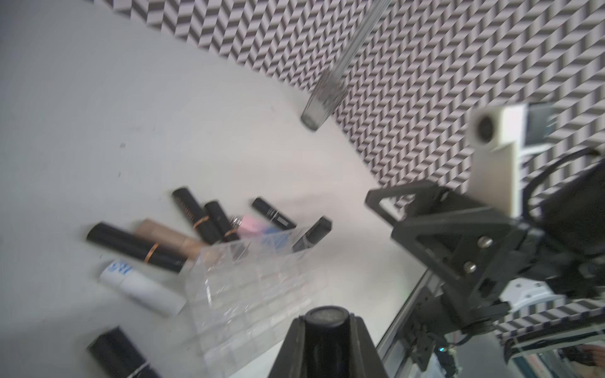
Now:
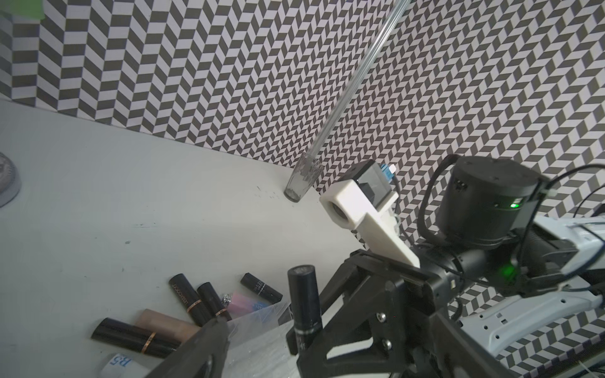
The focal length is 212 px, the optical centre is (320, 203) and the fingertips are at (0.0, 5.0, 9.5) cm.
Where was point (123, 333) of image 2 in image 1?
[123, 240]
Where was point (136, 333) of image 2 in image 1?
[136, 241]
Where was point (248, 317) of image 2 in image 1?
[259, 240]
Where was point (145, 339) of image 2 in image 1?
[147, 249]
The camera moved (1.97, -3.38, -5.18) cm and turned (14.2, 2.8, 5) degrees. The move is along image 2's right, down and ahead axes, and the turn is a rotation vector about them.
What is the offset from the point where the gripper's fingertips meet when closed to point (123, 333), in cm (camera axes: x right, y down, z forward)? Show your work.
Same point in image 1: (123, 240)
Lens distortion: small
Without the rotation = (123, 240) rotated by (-14.2, -2.8, -5) degrees = (90, 322)
Disparity in x = 90 - 123 = -33 px
Pixels from centre = 90 - 320 = -230 px
Depth = (focal length · move right - pixels from centre · move ahead) / disparity = (212 · 1.97 - (-230) · (-5.18)) / (-33) = (417.64 - 1191.4) / (-33) = -773.76 / (-33) = 23.4 cm
Right of the camera ≈ -22.0 cm
Down from the camera ≈ 13.4 cm
From the fingertips = (right, down, depth) - fingertips = (-22.0, 13.4, 23.4) - (0.0, 5.0, 9.5) = (-22.0, 8.4, 13.9) cm
If I closed now, would that point be between the fingertips? no
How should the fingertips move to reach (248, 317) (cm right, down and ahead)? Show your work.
Same point in image 1: (259, 240)
Lens distortion: small, but non-square pixels can throw off triangulation
Estimated depth ≈ 30.2 cm
Right of the camera ≈ -10.5 cm
Down from the camera ≈ 15.3 cm
From the fingertips = (right, down, depth) - fingertips = (-10.5, 15.3, 30.2) - (0.0, 5.0, 9.5) = (-10.5, 10.3, 20.7) cm
If I closed now, would that point be between the fingertips? no
